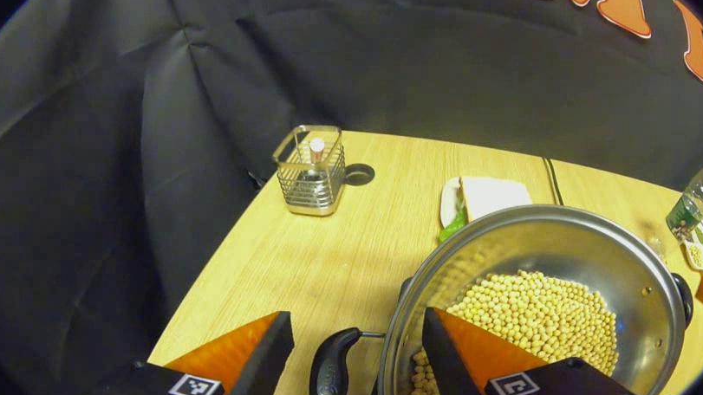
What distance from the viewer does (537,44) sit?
307 millimetres

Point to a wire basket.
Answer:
[309, 171]

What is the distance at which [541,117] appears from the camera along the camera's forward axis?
41.0cm

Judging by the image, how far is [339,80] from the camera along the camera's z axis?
49.7 cm

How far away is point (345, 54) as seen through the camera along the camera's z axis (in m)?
0.44

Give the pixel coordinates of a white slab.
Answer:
(487, 197)

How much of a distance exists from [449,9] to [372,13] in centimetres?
12.7

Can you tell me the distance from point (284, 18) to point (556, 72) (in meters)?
0.49

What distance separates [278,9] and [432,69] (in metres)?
0.31

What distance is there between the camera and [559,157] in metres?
0.45

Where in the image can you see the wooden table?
[317, 257]

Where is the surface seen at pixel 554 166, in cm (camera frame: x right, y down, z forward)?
(40.7, -7.2, 44.7)

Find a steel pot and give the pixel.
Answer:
[576, 242]

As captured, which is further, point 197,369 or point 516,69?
point 516,69

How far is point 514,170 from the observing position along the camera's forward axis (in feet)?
1.46

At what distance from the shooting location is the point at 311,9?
1.239 feet

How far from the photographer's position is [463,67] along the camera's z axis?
400 millimetres

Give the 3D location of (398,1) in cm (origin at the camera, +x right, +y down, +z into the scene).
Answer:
(7.5, -35.4, 33.1)

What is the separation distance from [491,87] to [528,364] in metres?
0.48

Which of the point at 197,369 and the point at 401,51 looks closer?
the point at 197,369

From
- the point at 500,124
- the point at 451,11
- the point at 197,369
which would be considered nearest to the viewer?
the point at 197,369
